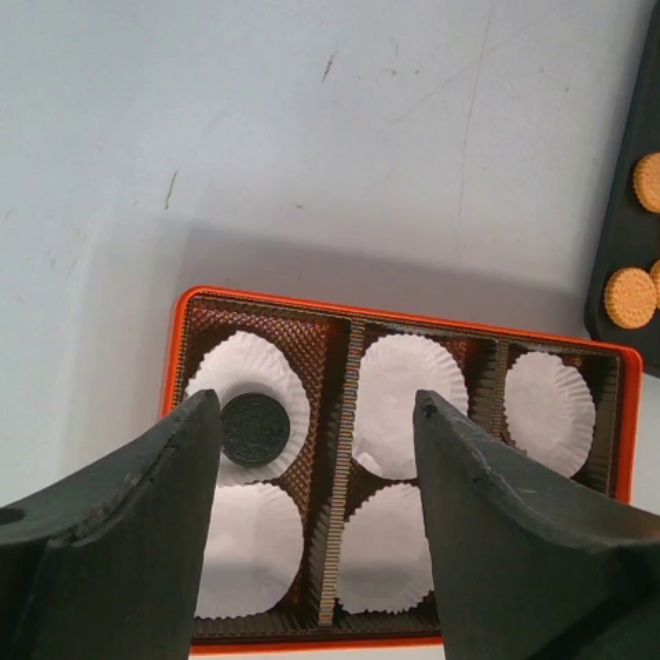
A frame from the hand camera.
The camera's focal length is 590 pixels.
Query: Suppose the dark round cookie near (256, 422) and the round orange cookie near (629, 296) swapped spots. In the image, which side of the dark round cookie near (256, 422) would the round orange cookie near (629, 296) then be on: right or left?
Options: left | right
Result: left
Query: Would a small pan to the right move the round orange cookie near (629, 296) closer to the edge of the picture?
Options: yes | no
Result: no
